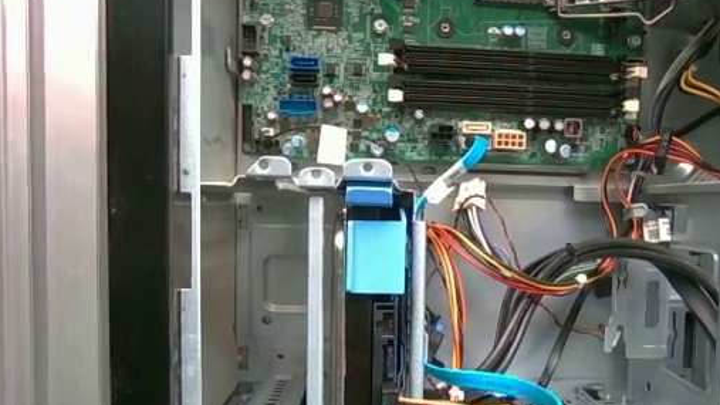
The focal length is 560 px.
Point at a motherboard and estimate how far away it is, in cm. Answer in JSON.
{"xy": [404, 26], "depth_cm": 34.4}
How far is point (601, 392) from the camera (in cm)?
38.1
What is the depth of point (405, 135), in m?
0.35
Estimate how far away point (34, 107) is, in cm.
34.4
